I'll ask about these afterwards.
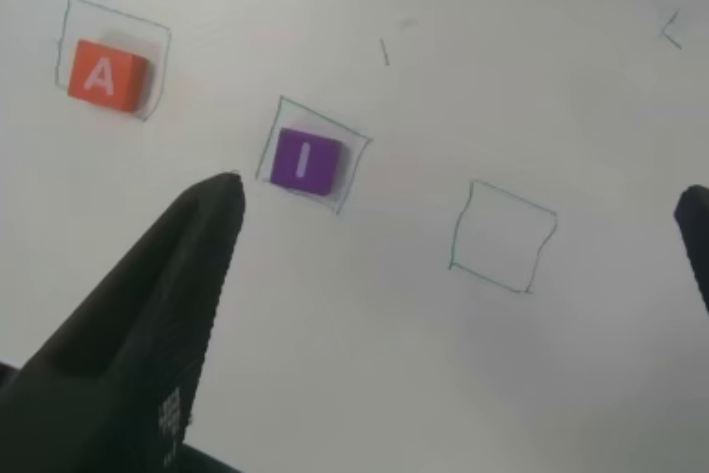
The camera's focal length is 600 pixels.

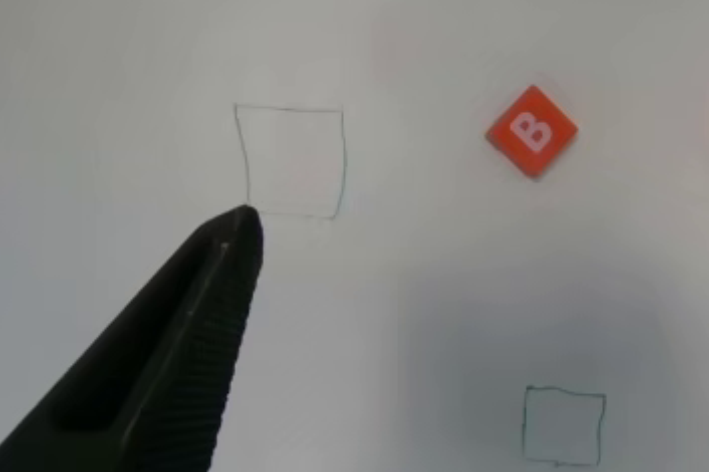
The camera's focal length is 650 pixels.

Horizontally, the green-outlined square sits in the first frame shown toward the right.
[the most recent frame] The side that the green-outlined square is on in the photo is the right.
